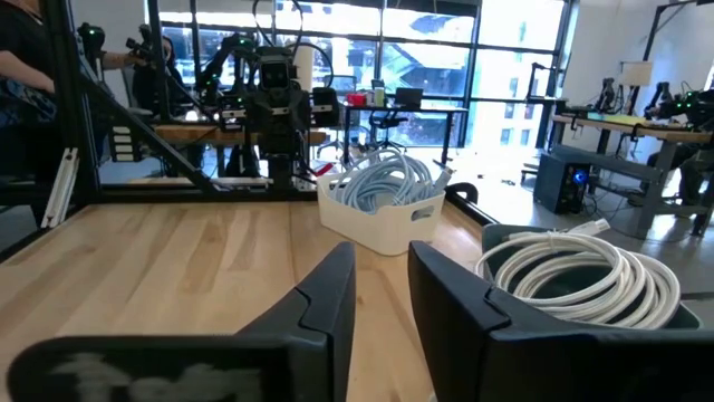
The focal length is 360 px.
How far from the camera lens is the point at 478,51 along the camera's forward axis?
4.295m

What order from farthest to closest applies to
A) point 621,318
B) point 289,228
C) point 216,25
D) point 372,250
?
1. point 216,25
2. point 289,228
3. point 372,250
4. point 621,318

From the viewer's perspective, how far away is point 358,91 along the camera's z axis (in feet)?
12.962

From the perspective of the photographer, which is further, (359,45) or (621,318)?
(359,45)

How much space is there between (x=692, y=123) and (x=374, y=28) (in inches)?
120.20

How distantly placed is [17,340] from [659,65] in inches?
186.27

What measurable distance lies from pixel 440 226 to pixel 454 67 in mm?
4141

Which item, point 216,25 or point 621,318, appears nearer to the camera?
point 621,318

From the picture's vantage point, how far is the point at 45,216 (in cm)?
57.8

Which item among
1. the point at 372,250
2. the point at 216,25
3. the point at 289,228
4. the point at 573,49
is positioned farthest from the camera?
the point at 573,49

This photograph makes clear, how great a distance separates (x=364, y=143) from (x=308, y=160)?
341.4cm

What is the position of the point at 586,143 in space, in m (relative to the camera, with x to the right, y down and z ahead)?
(2.310, -0.578, 3.621)

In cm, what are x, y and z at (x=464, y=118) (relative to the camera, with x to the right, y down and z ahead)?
(133.5, -101.3, 447.9)

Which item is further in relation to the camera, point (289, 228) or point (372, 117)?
point (372, 117)

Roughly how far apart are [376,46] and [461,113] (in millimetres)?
1292

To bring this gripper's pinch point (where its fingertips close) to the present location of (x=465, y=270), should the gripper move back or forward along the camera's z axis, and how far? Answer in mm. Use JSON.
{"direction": "back", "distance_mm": 22}

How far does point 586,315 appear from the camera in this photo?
0.958 ft

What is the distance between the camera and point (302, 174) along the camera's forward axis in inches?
30.71

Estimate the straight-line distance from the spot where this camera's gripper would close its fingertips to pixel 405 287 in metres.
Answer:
0.361

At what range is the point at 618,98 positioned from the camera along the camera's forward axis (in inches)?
136.18

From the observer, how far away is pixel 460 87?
4395mm

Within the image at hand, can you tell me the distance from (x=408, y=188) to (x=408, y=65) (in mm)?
4033

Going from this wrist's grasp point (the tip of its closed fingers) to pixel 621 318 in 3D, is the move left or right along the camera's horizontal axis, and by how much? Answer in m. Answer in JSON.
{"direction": "right", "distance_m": 0.213}

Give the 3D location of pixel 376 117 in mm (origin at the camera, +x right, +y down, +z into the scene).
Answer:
(224, -937, 4098)

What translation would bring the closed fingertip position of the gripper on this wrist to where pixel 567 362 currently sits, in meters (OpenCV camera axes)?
(0.016, 0.002, -0.064)

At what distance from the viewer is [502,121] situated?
14.902 feet

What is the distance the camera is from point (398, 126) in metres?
4.281
